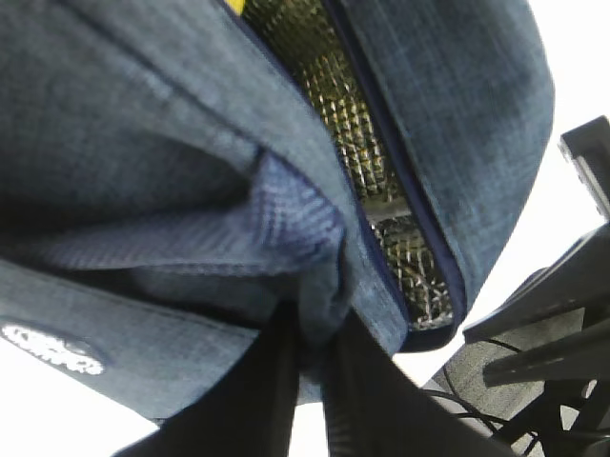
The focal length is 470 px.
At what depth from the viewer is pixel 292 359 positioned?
87 millimetres

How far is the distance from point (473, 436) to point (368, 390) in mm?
18

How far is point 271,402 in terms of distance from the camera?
7.4 cm

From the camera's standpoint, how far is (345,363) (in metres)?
0.086

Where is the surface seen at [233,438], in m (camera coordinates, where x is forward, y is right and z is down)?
(0.061, -0.009, 0.029)

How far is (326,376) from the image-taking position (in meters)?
0.099

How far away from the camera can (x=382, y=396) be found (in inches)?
2.94

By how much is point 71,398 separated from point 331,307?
16.2 cm

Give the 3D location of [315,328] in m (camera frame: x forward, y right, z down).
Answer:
(0.100, 0.002, 0.025)

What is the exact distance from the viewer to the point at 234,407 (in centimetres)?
7.1

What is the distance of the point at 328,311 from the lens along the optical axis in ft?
0.322

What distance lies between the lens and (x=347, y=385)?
0.080 meters

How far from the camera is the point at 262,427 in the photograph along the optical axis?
6.7cm

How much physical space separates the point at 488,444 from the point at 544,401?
20.36 inches

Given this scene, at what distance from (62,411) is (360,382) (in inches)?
6.96

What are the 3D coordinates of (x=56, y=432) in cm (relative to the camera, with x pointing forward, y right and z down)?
(20.1, -10.6, 9.4)

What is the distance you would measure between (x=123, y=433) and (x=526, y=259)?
11.83 inches
